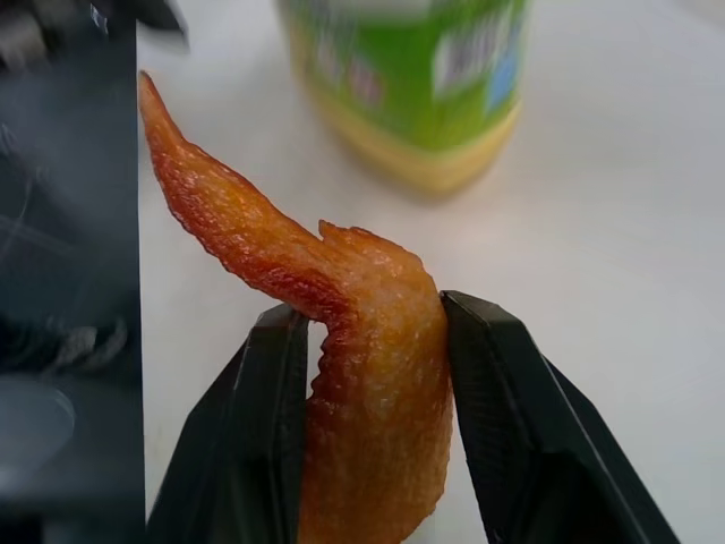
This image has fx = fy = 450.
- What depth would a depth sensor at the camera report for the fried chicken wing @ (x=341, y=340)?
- ~8.3 cm.
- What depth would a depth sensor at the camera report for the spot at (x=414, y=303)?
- ~8.8 cm.
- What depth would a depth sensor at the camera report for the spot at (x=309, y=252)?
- ~8.6 cm.
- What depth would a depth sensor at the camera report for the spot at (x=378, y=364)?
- ~8.1 cm.
